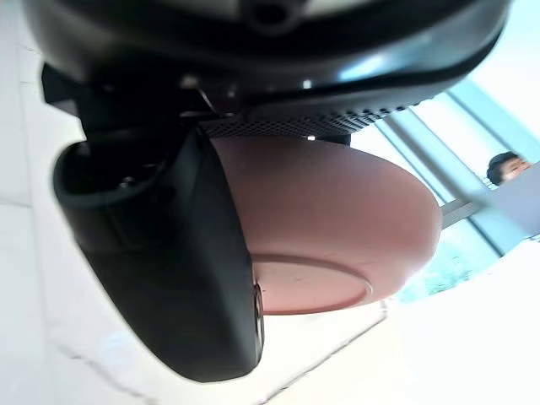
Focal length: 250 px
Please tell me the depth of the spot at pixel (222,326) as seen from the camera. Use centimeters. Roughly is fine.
The depth is 6 centimeters.
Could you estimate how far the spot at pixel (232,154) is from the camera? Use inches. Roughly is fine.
Estimated at 3 inches.
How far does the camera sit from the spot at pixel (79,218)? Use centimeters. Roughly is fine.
Approximately 4 centimeters.
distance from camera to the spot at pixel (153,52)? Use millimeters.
Maybe 45 millimeters.
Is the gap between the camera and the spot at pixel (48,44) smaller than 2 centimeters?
No
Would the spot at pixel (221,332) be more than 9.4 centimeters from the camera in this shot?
No
